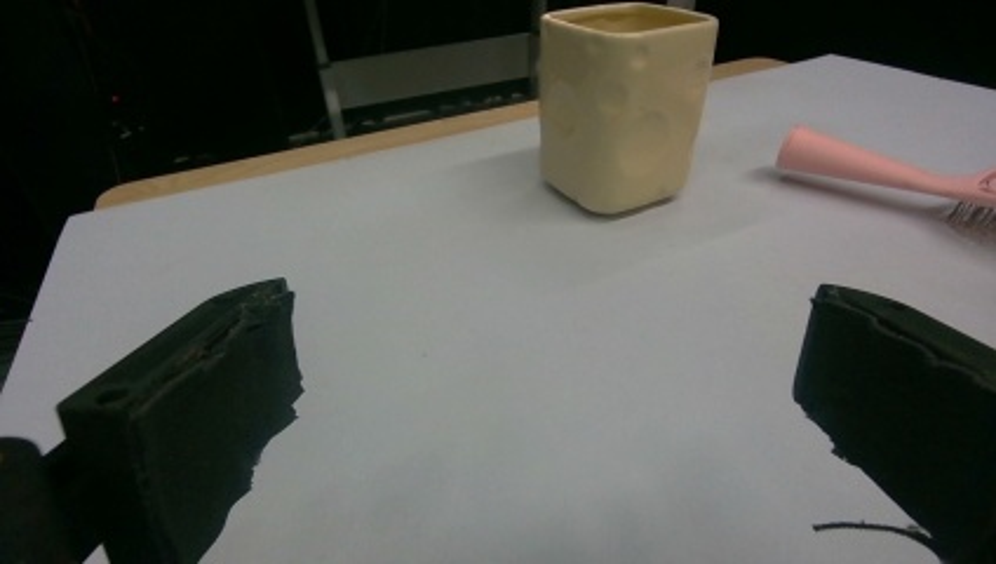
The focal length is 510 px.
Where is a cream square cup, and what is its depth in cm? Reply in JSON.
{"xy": [623, 52], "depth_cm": 26.5}
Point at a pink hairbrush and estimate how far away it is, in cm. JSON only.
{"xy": [813, 153], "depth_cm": 34.4}
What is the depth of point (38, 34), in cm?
105.8
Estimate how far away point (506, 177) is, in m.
0.383
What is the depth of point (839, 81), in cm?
53.9
